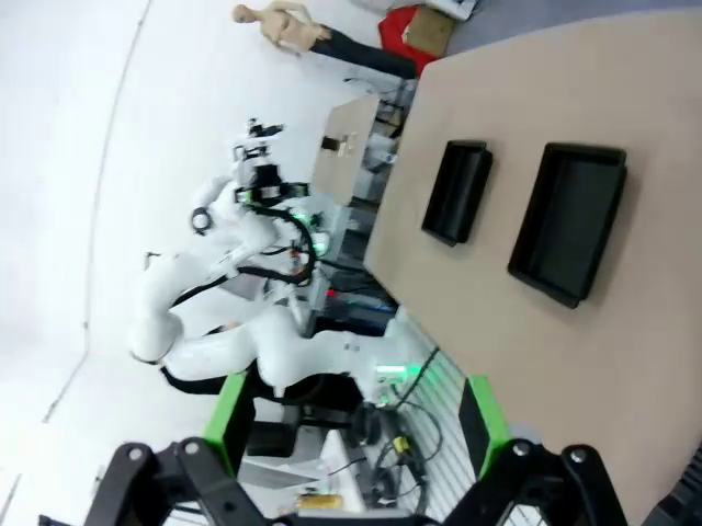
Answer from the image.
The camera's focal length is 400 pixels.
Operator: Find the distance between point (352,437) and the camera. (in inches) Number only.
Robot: 48.1
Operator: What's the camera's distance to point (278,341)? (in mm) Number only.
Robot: 918
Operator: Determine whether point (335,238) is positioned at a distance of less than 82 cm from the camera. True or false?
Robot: False
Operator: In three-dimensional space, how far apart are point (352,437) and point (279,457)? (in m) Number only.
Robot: 1.893
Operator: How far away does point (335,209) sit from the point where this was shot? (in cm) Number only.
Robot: 209.7
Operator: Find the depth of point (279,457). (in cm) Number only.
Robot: 279.0
